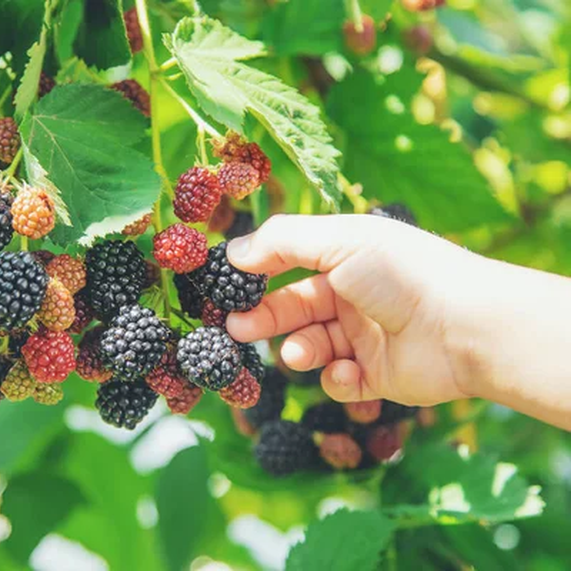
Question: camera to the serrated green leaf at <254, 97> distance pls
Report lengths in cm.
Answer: 39.7 centimeters.

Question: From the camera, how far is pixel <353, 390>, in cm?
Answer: 45.5 centimeters.

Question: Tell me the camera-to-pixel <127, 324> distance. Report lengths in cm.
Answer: 38.2 centimeters.

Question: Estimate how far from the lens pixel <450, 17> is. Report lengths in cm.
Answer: 67.6 centimeters.

